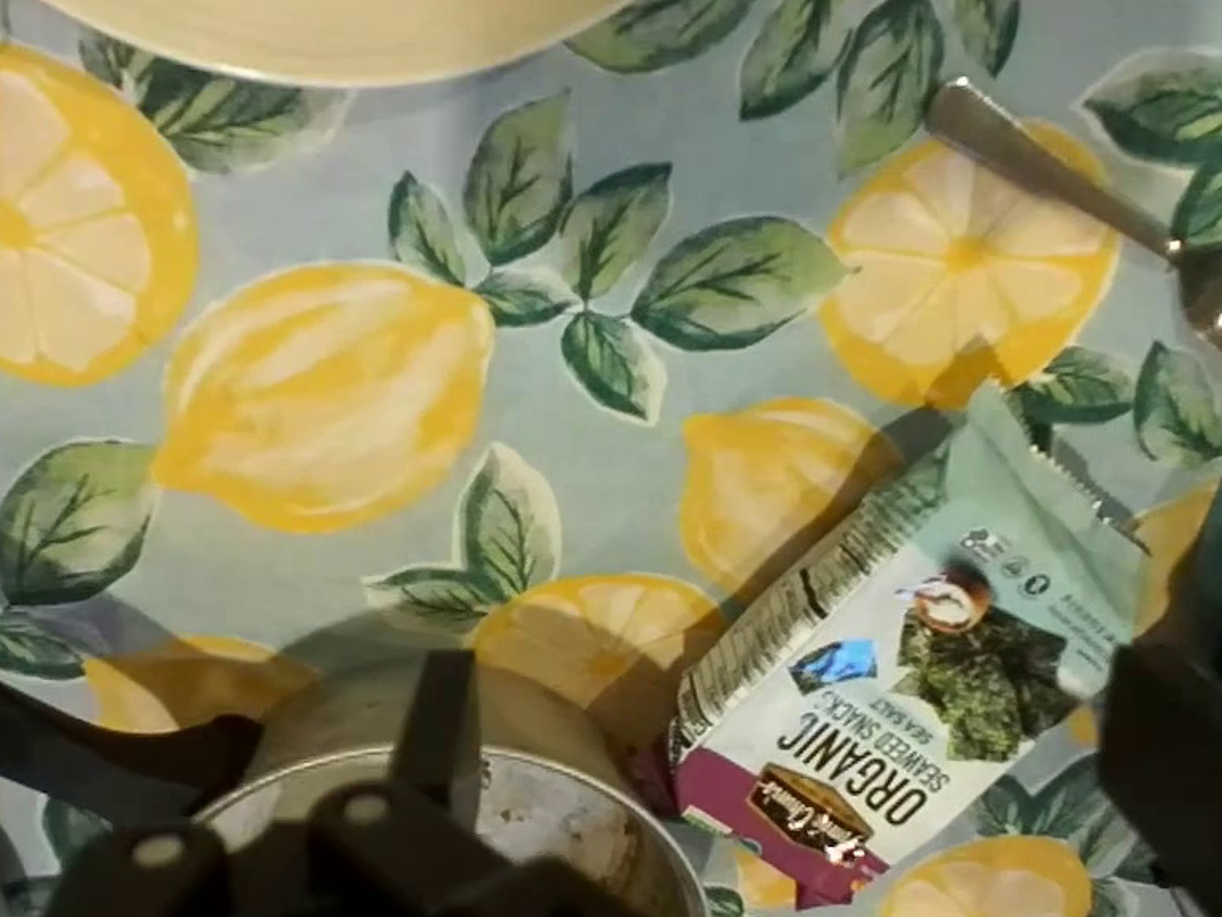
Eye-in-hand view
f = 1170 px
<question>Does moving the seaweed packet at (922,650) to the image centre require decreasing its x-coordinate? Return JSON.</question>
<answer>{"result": "yes"}</answer>
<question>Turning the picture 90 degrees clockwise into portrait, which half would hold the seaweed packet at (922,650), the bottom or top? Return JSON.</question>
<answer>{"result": "bottom"}</answer>
